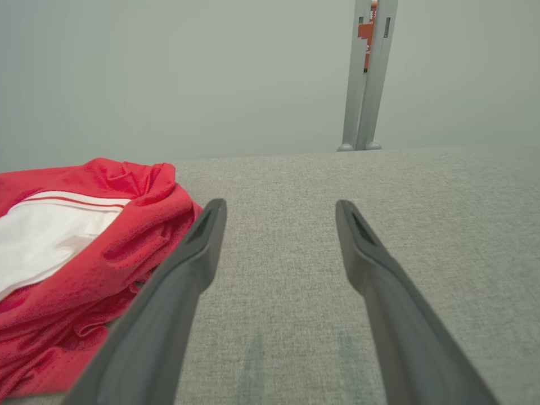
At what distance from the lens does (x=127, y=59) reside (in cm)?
52.6

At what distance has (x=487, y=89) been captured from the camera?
58.4cm

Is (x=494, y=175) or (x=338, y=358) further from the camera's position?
(x=494, y=175)

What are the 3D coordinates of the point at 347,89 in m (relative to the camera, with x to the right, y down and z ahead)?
(0.168, -0.243, 0.578)

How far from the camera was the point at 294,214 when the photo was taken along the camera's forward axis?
23.6 centimetres

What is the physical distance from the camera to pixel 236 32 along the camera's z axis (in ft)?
1.666

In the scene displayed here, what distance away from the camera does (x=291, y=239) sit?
0.691 ft

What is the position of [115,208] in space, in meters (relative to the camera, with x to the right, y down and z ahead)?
(-0.111, 0.005, 0.197)

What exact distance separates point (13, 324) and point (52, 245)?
50 millimetres

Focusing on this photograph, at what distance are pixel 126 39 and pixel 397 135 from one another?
0.613m

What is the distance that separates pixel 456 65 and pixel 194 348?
0.698 m

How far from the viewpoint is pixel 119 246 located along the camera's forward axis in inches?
5.90

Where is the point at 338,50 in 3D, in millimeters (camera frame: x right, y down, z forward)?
(138, -303, 533)

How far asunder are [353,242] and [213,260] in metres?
0.043

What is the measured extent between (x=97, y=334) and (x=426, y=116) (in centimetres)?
70.7

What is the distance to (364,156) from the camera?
327 millimetres

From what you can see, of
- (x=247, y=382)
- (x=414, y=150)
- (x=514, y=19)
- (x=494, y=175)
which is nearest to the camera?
(x=247, y=382)

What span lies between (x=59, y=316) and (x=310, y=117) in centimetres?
57.0

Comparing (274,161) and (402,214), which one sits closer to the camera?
(402,214)

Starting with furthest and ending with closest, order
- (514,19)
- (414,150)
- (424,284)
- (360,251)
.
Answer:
(514,19) → (414,150) → (424,284) → (360,251)

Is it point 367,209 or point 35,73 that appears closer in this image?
point 367,209

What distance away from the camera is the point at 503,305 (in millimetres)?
157

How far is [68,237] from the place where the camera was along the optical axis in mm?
162
